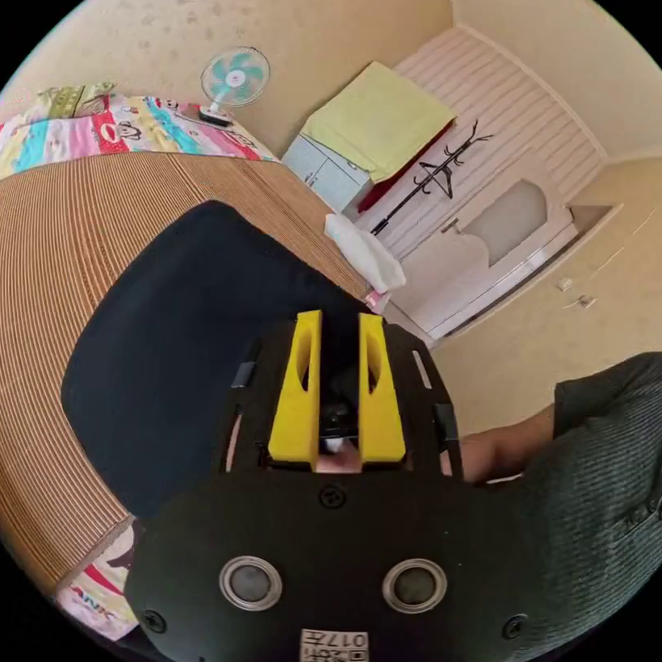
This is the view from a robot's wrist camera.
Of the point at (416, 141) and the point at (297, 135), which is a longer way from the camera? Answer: The point at (297, 135)
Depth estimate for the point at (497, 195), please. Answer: 163 centimeters
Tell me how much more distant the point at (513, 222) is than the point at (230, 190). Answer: 107 centimeters
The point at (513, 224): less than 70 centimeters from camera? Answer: No
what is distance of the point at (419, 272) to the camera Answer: 238 centimeters
